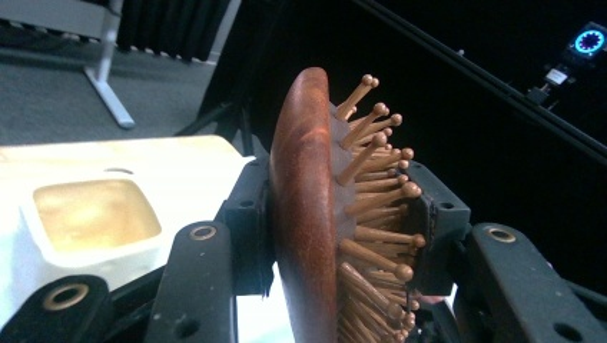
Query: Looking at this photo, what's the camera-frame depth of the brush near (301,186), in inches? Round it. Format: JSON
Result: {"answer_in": 3}
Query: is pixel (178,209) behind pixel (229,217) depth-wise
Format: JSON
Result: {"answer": true}
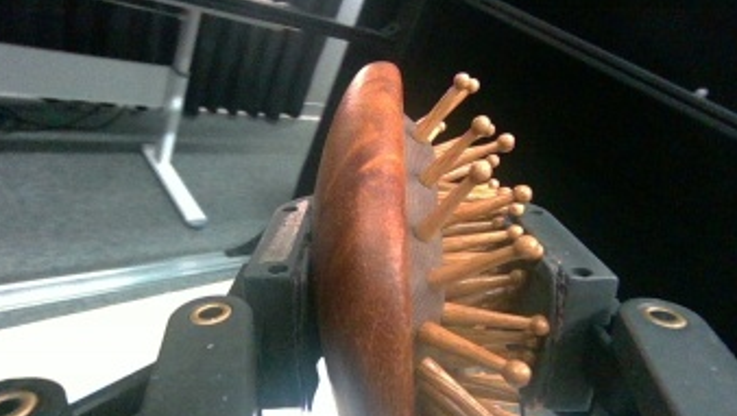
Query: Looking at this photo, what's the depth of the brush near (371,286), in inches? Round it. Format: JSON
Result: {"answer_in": 3}
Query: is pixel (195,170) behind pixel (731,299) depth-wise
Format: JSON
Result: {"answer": true}
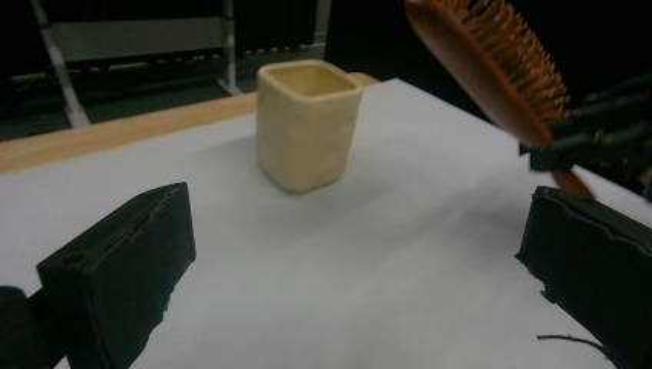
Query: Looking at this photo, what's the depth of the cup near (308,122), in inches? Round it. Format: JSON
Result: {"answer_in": 12}
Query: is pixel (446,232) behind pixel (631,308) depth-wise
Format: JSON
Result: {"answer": true}
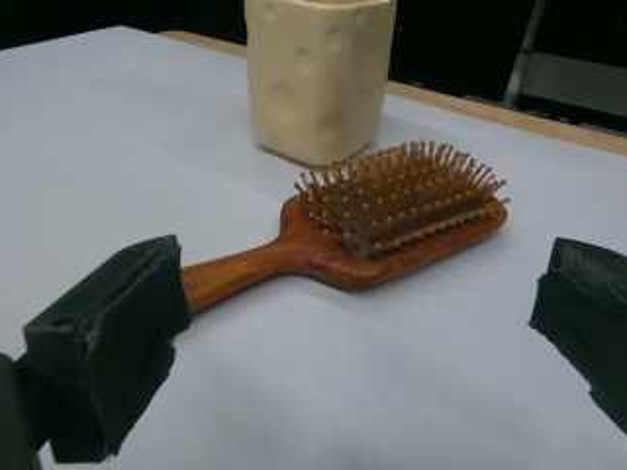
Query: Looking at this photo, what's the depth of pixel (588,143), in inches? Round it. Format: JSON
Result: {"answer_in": 16}
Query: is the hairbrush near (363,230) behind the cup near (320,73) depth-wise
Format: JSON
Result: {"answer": false}
